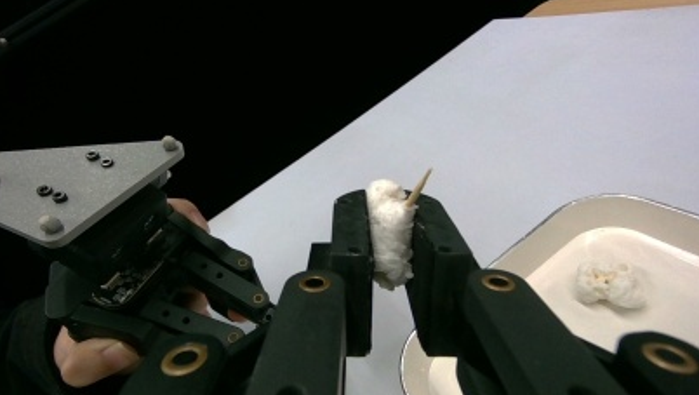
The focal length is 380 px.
The surface at [696, 60] nearer to the lens than the surface at [605, 345]? Return a boolean.
Answer:
False
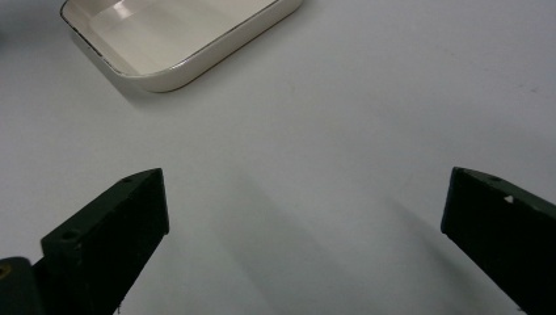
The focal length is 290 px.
The surface at [28, 38] nearer to the lens than the surface at [232, 265]? Return a boolean.
Answer:
False
